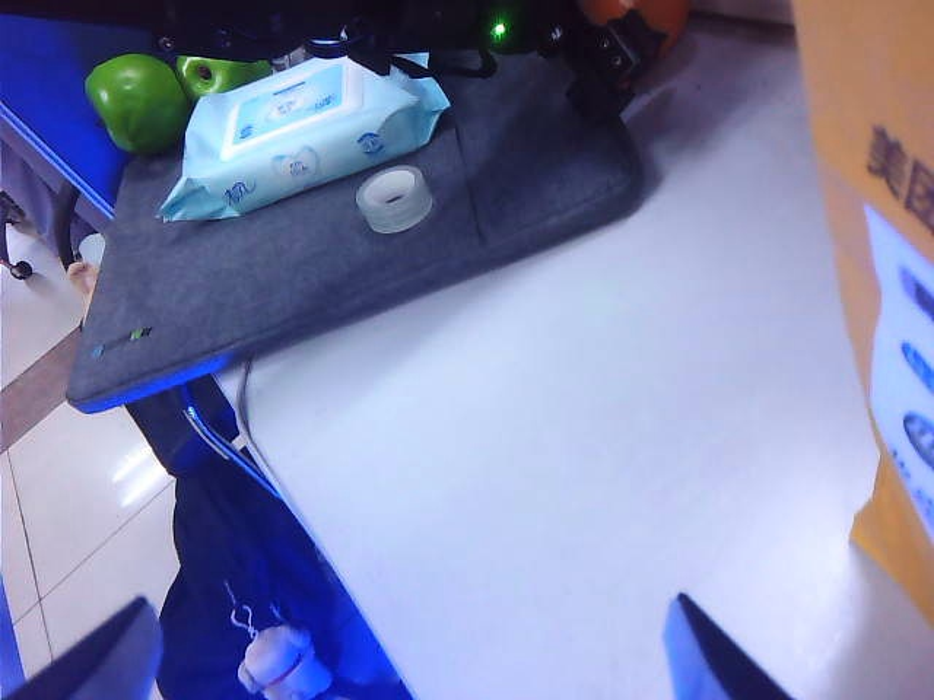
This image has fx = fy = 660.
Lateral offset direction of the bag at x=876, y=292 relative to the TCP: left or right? With respect to the fingers, the bag at x=876, y=292 is located on the right.
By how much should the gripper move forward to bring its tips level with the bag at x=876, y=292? The forward offset of the bag at x=876, y=292 from the gripper's fingertips along the gripper's pointing direction is 4.1 centimeters.
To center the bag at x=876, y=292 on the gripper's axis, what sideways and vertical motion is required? The alignment correction needed for the bag at x=876, y=292 in the gripper's own frame is 7.6 centimeters right and 3.0 centimeters up.
